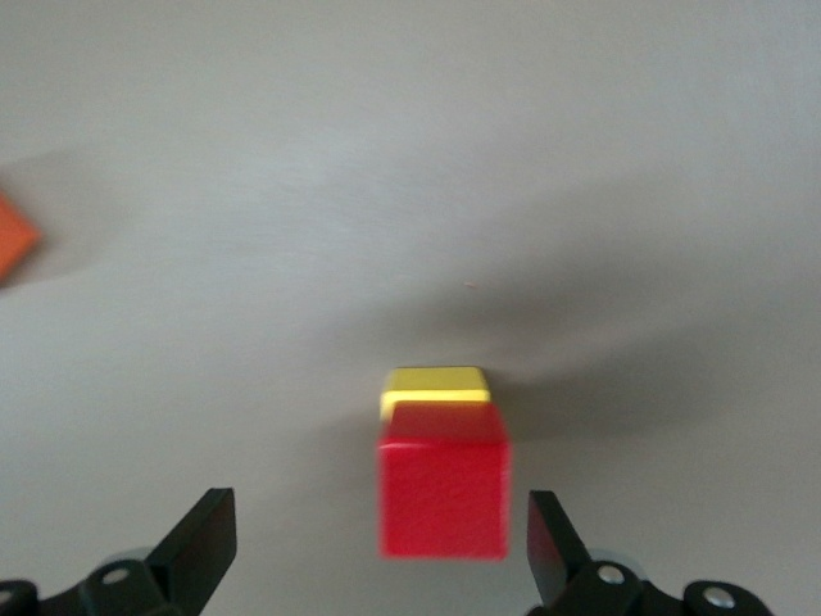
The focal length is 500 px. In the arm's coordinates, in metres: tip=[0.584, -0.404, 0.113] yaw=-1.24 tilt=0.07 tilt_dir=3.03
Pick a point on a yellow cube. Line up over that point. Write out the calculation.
Yellow cube: at (449, 384)
Going straight down, the gripper lands at: (388, 474)
Offset right in the picture ≈ 0.026 m
Offset up in the picture ≈ 0.012 m
Picture right, in the arm's axes = (cos(yaw), sin(yaw)) = (cos(-1.24), sin(-1.24)) = (0.325, -0.946)
Picture up, in the arm's axes = (-sin(yaw), cos(yaw)) = (0.946, 0.325)
Move = offset right × picture right + offset up × picture up = 0.026 × (0.325, -0.946) + 0.012 × (0.946, 0.325) = (0.020, -0.021) m
Goal = tip + move = (0.584, -0.404) + (0.020, -0.021) = (0.604, -0.425) m
Length of the move = √(0.020² + (-0.021)²) = 0.029 m
Lined up to begin with (within 0.02 m)? 0.029 ≥ 0.02, so no
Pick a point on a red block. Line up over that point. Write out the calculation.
Red block: at (443, 449)
Going straight down, the gripper lands at: (388, 474)
Offset right in the picture ≈ 0.021 m
Offset up in the picture ≈ 0.010 m
Picture right, in the arm's axes = (cos(yaw), sin(yaw)) = (cos(-1.24), sin(-1.24)) = (0.325, -0.946)
Picture up, in the arm's axes = (-sin(yaw), cos(yaw)) = (0.946, 0.325)
Move = offset right × picture right + offset up × picture up = 0.021 × (0.325, -0.946) + 0.010 × (0.946, 0.325) = (0.016, -0.017) m
Goal = tip + move = (0.584, -0.404) + (0.016, -0.017) = (0.600, -0.421) m
Length of the move = √(0.016² + (-0.017)²) = 0.023 m
Lined up to begin with (within 0.02 m)? 0.023 ≥ 0.02, so no
